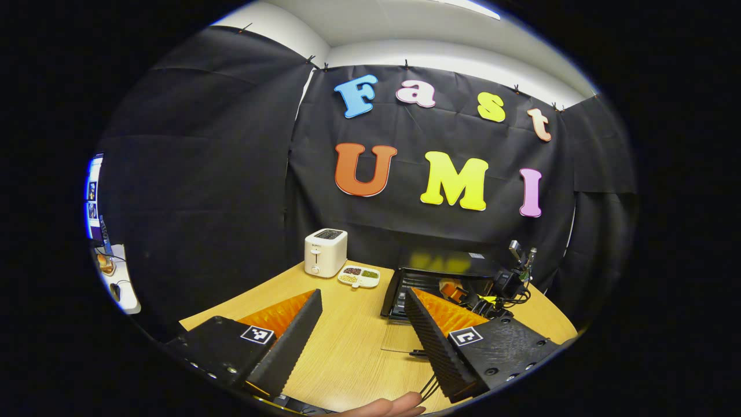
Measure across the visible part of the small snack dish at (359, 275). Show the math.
Actual size ≈ 14.4 cm
Opposite edges: (337, 275), (379, 279)
Size in the image = √((379 − 337)² + (279 − 275)²) = 42 px
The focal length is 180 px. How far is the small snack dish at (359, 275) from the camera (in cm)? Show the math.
Distance = focal length × actual size / size in the image = 180 × 14.4 / 42 = 61.7 cm
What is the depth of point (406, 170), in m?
0.792
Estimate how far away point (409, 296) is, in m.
0.130
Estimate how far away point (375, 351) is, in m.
0.279
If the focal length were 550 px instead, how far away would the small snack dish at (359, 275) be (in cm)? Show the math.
Distance = focal length × actual size / size in the image = 550 × 14.4 / 42 = 188.6 cm
